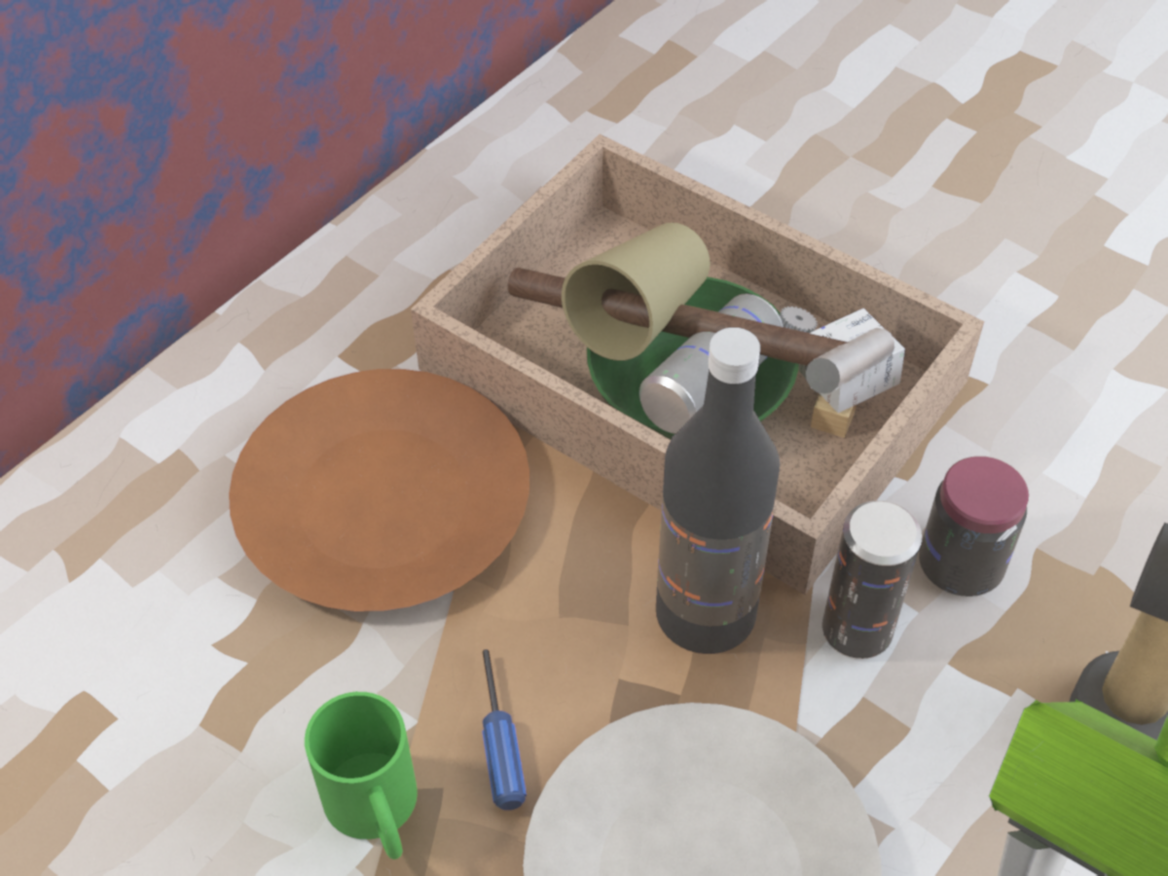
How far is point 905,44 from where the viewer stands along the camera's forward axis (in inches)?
63.24

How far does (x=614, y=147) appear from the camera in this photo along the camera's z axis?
4.597 ft

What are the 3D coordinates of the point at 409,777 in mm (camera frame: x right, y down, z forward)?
(-117, 227, 1066)

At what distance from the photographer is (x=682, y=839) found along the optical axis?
1.08m

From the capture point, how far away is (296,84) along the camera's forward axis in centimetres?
141.5

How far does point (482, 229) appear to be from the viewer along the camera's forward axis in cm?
144.7

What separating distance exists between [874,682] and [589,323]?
359 mm

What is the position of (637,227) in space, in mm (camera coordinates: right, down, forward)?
(48, -191, 1442)

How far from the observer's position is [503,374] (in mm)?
1262

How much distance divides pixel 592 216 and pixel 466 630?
444 mm

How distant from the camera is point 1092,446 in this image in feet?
4.24

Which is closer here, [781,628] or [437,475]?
[781,628]

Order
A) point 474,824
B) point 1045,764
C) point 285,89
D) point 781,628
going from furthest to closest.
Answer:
point 285,89 → point 781,628 → point 474,824 → point 1045,764

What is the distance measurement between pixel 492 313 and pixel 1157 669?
24.44 inches

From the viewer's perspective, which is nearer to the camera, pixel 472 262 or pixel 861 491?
pixel 861 491

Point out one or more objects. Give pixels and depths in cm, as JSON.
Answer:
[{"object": "hammer", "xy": [774, 339], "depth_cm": 121.5}, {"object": "screwdriver", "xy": [501, 750], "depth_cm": 110.2}]

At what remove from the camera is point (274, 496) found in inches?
49.23

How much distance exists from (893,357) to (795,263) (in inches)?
5.52
